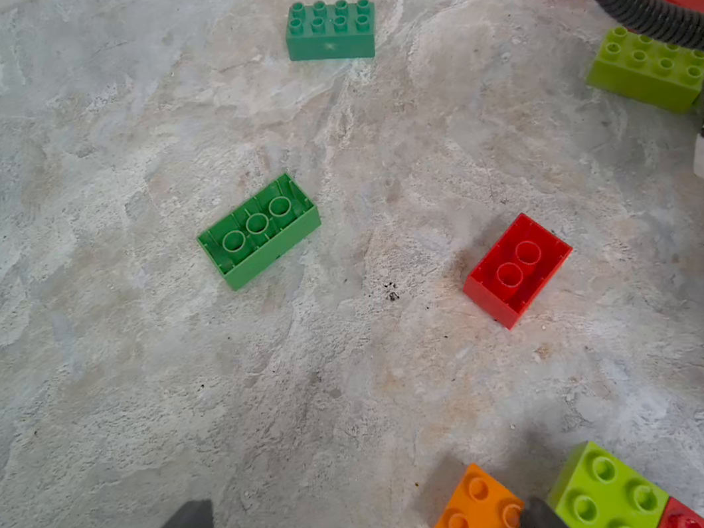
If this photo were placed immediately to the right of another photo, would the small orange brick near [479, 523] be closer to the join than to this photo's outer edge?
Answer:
no
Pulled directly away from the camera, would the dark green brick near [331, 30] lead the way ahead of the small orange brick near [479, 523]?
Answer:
yes
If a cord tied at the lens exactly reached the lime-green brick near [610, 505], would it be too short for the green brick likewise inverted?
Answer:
yes
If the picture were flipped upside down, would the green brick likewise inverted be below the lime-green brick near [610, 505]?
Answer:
yes
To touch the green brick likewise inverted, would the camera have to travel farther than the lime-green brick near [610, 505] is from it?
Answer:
yes
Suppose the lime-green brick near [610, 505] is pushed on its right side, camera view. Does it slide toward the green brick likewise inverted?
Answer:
yes
